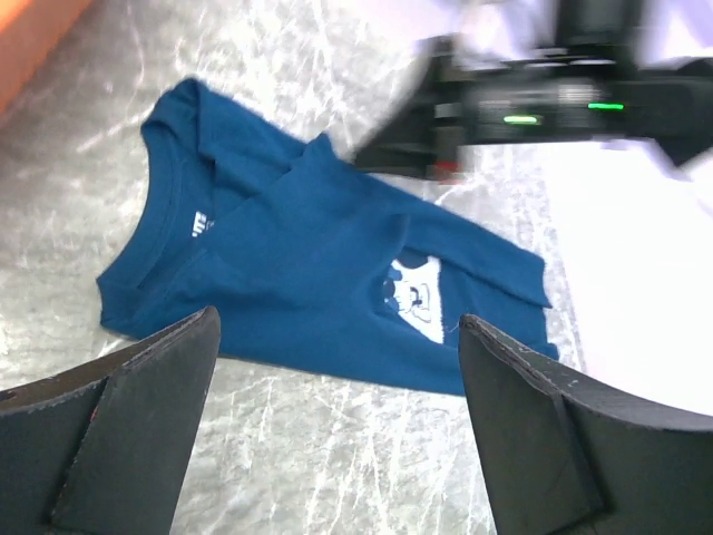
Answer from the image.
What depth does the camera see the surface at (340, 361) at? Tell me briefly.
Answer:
Estimated at 41.0 centimetres.
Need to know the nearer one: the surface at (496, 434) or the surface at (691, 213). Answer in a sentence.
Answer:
That would be the surface at (496, 434).
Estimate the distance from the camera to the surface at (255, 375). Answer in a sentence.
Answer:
I'd say 36.3 centimetres.
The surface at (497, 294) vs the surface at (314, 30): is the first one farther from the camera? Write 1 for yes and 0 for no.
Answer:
1
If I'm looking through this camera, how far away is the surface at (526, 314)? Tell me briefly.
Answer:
Maybe 67.3 centimetres.
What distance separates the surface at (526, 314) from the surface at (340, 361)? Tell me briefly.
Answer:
About 38.4 centimetres.
